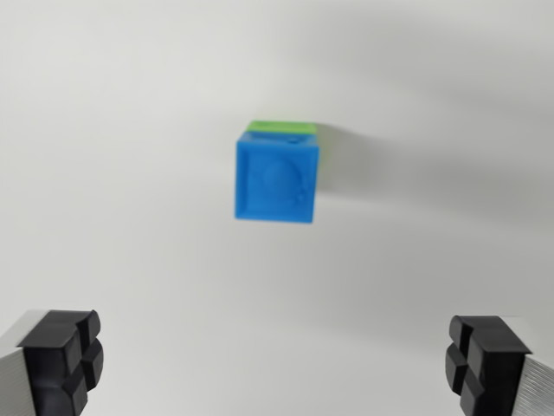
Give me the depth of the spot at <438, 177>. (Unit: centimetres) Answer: roughly 39.5 cm
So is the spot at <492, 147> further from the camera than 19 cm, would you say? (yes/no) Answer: yes
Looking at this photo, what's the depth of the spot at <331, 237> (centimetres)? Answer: roughly 41.2 cm
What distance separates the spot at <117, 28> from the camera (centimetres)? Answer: roughly 36.1 cm
